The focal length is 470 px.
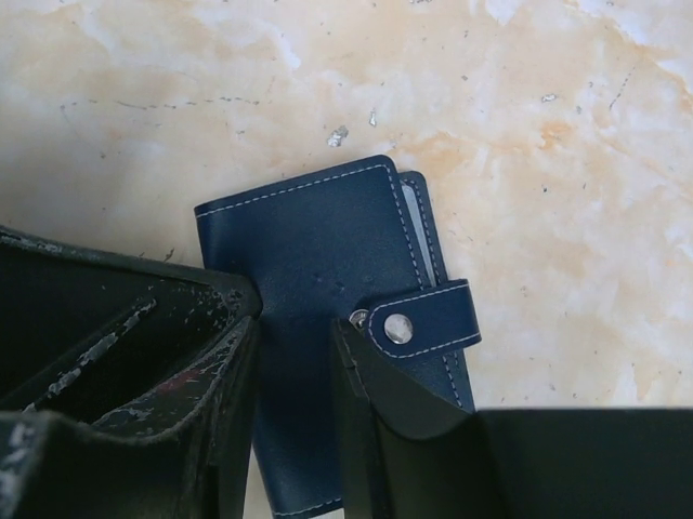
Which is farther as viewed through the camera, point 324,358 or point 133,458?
point 324,358

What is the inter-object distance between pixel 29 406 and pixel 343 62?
14.8 cm

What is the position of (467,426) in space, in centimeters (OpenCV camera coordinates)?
(1.0, 1.4, 4.1)

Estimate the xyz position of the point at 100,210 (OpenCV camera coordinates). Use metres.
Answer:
(-0.085, -0.017, 0.154)

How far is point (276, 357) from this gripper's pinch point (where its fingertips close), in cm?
1.2

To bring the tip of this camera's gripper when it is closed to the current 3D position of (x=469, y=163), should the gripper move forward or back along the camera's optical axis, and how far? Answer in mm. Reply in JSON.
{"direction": "forward", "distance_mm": 34}

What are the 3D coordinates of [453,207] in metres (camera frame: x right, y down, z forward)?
(0.039, -0.020, 0.179)

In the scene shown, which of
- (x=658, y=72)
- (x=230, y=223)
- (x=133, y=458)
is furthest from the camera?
(x=658, y=72)

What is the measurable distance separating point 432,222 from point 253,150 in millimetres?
68

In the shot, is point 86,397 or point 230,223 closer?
point 86,397

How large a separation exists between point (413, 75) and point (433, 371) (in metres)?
0.109

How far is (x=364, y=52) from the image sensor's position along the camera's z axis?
0.177m

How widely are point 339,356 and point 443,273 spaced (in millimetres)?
56

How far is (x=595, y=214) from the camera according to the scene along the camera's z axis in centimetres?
19.1

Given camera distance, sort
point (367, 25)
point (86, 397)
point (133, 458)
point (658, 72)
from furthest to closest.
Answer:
point (658, 72)
point (367, 25)
point (86, 397)
point (133, 458)

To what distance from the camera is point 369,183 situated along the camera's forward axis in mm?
158

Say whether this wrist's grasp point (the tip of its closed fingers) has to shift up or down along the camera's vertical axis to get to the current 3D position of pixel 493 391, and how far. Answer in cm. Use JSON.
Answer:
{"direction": "down", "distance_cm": 2.8}

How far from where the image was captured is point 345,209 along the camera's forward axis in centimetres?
15.5

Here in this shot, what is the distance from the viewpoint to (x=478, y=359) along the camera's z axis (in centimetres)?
17.8

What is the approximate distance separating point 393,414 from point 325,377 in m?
0.079

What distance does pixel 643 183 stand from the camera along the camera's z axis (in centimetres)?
19.6

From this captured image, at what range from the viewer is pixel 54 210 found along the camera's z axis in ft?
0.496

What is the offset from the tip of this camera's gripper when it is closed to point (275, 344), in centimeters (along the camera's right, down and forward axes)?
(-0.7, 0.6, 0.2)

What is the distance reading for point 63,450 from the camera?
0.035 m

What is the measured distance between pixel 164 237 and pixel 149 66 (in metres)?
0.061

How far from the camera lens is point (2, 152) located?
5.86 inches

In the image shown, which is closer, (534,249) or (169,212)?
(169,212)
